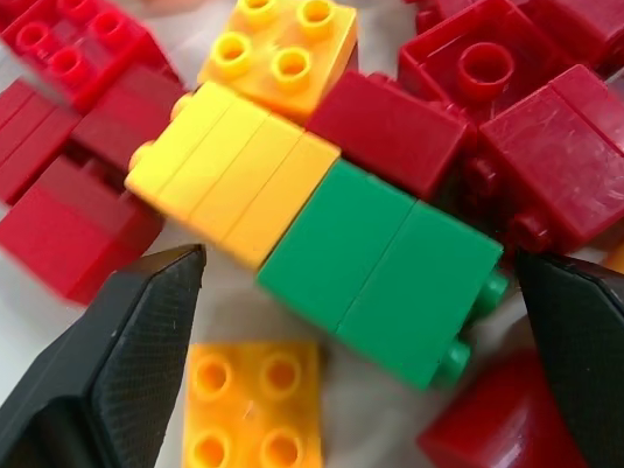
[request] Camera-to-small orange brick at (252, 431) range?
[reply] The z-distance from the camera to the small orange brick at (252, 431) is 0.10 m.
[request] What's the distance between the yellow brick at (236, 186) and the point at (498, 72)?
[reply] The actual distance between the yellow brick at (236, 186) and the point at (498, 72) is close to 0.07 m.
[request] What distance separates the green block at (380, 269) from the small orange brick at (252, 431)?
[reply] Between the green block at (380, 269) and the small orange brick at (252, 431), the distance is 0.04 m.
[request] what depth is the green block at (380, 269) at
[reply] As far as I can tell, the green block at (380, 269) is 0.09 m from the camera.
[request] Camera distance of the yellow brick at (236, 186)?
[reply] The yellow brick at (236, 186) has a depth from the camera of 0.10 m.
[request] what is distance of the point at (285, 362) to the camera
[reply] From the lens, the point at (285, 362) is about 0.10 m away.
